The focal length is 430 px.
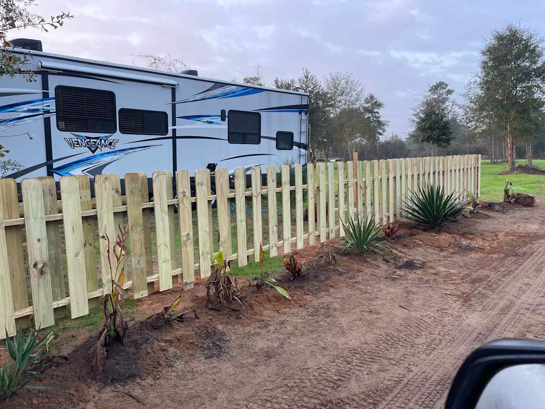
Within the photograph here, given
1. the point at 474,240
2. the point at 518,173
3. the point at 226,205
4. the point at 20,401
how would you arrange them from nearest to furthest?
the point at 20,401
the point at 226,205
the point at 474,240
the point at 518,173

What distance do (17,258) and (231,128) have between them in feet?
25.4

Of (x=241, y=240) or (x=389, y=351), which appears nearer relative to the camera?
(x=389, y=351)

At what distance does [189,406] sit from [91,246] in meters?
1.84

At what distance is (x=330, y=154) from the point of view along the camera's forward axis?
42500 millimetres

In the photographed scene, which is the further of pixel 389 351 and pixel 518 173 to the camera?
pixel 518 173

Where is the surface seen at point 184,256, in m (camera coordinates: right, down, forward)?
(-0.94, 0.55, 4.60)

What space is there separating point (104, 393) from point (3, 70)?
353 centimetres

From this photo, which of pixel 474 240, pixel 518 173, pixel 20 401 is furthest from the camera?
pixel 518 173

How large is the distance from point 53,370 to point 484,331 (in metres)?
3.41

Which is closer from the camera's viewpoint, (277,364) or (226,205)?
(277,364)

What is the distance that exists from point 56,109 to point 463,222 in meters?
7.98

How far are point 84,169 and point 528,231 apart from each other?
27.5ft

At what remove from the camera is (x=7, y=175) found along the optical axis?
7.17 metres

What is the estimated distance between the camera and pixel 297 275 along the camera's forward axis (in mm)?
4996

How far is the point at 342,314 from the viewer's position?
13.5 ft

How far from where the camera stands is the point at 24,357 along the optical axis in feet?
8.86

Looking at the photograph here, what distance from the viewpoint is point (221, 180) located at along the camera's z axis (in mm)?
4973

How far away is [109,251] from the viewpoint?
12.0 feet

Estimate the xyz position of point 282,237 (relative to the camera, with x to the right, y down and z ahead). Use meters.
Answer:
(0.16, 0.52, 6.80)

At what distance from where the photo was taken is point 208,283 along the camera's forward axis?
13.4 ft

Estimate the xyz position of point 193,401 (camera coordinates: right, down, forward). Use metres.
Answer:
(-0.49, 1.23, 2.72)

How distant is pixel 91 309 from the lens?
3977mm
